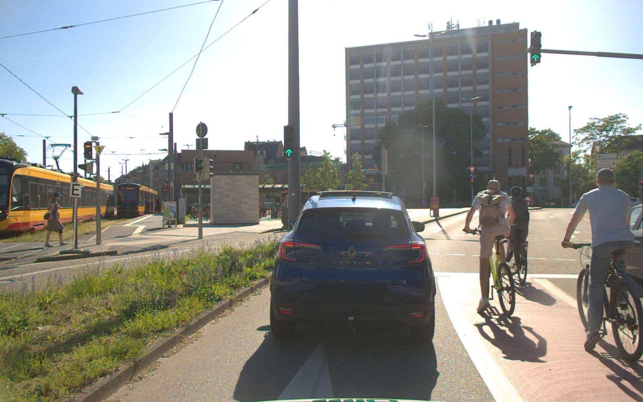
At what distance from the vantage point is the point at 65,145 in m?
38.6

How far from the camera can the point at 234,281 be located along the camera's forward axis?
8.65 meters

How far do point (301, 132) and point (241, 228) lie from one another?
521 inches

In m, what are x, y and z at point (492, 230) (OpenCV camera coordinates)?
(2.27, 0.43, 7.40)

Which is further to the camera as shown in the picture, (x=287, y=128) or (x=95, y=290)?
(x=287, y=128)

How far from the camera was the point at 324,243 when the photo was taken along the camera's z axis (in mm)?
5403

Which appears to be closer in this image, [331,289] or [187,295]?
[331,289]

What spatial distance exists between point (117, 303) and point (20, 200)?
832 inches

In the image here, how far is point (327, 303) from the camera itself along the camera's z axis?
534 centimetres

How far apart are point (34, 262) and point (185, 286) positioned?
840 cm

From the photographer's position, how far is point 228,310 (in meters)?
7.28

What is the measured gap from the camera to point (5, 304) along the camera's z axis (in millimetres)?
6385

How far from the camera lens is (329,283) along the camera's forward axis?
5.28 metres

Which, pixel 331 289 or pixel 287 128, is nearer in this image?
pixel 331 289

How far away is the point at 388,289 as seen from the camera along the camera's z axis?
17.5 ft

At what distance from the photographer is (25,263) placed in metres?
14.2

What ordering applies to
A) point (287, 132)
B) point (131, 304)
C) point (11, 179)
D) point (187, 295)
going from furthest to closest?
point (11, 179)
point (287, 132)
point (187, 295)
point (131, 304)

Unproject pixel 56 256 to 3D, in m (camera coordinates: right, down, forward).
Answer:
(-7.42, 1.53, 14.85)

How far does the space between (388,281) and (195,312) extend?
249 centimetres

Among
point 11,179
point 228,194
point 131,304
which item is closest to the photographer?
point 131,304

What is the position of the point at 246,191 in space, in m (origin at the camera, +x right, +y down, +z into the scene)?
(-4.80, -0.37, 32.43)

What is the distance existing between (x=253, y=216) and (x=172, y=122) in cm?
955

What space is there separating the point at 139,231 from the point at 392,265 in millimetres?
21904
